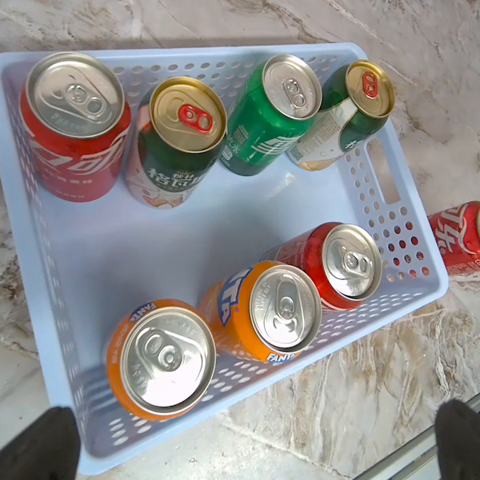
From the image, the width of the bright green can at (x=278, y=105) is estimated at two inches.
The physical length of the bright green can at (x=278, y=105) comes to roughly five inches.
Looking at the gold-topped can at (x=359, y=90) and the orange can at (x=260, y=310), the one further back is the gold-topped can.
